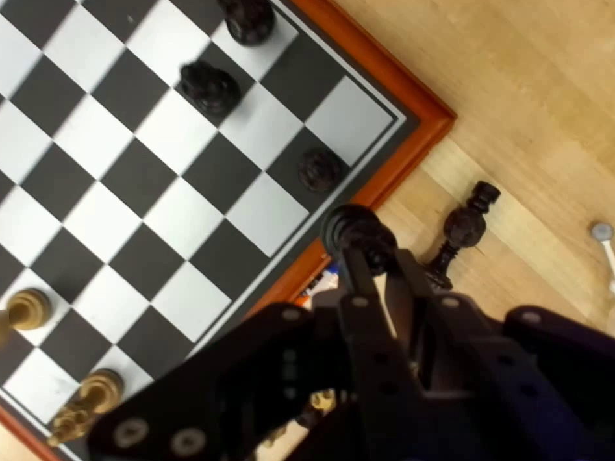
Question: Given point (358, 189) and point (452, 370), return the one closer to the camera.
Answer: Comparing point (358, 189) with point (452, 370), the nearer to the camera is point (452, 370).

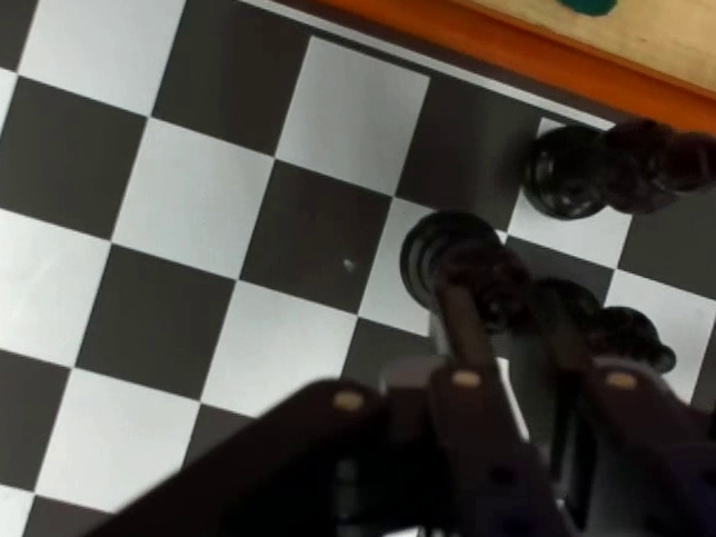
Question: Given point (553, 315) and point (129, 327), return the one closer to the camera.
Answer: Comparing point (553, 315) with point (129, 327), the nearer to the camera is point (553, 315).

